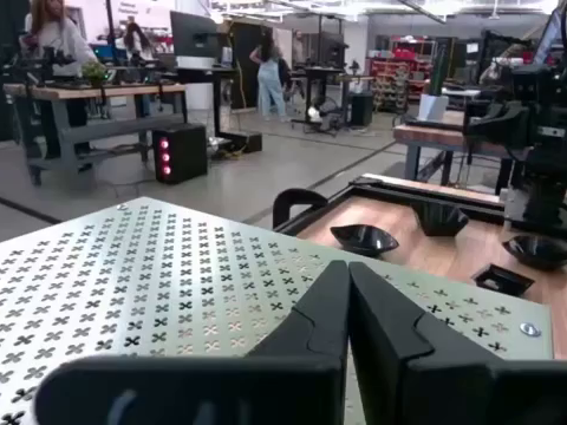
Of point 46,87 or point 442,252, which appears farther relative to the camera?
point 46,87

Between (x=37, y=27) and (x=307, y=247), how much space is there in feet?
12.780

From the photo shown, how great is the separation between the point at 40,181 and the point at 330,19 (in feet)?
13.657

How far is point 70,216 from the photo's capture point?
291.6 cm

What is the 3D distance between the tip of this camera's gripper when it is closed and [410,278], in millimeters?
126

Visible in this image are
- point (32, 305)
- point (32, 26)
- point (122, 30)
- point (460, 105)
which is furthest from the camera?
point (122, 30)

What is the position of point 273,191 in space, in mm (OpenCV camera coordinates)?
(-81, -183, 3452)

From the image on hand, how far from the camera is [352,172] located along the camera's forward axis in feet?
13.087

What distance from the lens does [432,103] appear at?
6.094 ft

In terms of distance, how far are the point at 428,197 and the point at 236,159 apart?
3788mm

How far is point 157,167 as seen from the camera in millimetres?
3663

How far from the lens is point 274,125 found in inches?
236.43

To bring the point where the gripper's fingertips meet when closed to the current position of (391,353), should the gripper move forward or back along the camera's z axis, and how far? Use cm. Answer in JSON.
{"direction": "back", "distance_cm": 4.4}

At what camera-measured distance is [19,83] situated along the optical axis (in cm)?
334.9

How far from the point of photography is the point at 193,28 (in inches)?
165.19

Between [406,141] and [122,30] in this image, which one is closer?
[406,141]

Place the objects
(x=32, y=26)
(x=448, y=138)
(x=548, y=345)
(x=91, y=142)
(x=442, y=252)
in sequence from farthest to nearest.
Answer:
(x=91, y=142) → (x=32, y=26) → (x=448, y=138) → (x=442, y=252) → (x=548, y=345)

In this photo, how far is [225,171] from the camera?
157.00 inches

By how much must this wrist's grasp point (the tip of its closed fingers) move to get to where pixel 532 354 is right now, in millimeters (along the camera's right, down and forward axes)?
(90, 43, 50)

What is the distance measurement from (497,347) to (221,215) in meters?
2.859

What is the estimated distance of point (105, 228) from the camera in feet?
0.931

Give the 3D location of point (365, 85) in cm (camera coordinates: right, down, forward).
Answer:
(128.9, -198.1, 589.4)

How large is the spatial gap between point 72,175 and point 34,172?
0.299 meters

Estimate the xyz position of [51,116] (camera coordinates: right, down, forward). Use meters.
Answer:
(-1.960, -0.817, 3.422)

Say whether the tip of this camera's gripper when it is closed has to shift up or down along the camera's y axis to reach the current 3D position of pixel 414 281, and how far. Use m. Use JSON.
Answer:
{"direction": "down", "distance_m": 0.020}

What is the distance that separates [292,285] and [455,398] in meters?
0.172
